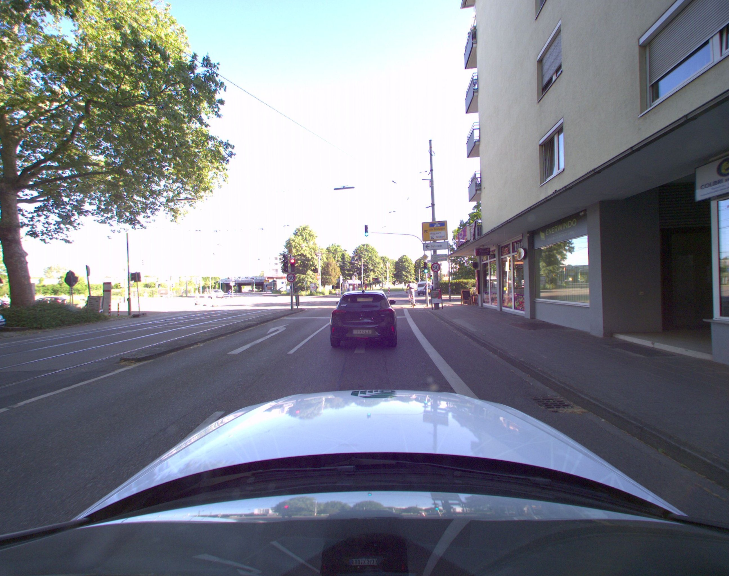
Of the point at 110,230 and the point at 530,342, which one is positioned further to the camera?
the point at 110,230

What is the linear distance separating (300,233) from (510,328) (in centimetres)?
5611

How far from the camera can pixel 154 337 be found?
8.87 meters

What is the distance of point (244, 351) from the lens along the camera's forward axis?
6.50m

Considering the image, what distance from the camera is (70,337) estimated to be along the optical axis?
9.40m

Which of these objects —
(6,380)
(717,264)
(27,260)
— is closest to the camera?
(717,264)

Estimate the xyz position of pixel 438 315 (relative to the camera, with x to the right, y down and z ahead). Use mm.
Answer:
(3330, 1366, 13149)

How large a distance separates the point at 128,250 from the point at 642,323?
86.0 ft

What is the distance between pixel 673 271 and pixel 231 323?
1435 cm

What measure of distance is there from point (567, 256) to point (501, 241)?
3502mm

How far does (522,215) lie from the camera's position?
759cm

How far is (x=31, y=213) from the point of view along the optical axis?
16.5 m

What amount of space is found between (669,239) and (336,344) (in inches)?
327

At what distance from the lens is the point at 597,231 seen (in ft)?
21.3

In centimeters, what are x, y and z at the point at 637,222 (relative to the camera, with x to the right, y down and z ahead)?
(618, -146, 630)

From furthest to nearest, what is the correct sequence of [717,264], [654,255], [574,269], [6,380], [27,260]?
[27,260] > [574,269] > [654,255] > [6,380] > [717,264]

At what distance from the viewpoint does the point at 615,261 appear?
6379 millimetres

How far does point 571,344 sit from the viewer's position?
586 centimetres

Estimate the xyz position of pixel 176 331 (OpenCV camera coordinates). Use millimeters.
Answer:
(-7177, 1642, 10134)

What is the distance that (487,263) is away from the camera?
16.0 meters

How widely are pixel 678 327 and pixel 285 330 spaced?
35.7ft

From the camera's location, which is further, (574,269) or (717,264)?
(574,269)

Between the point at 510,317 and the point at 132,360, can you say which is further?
the point at 510,317
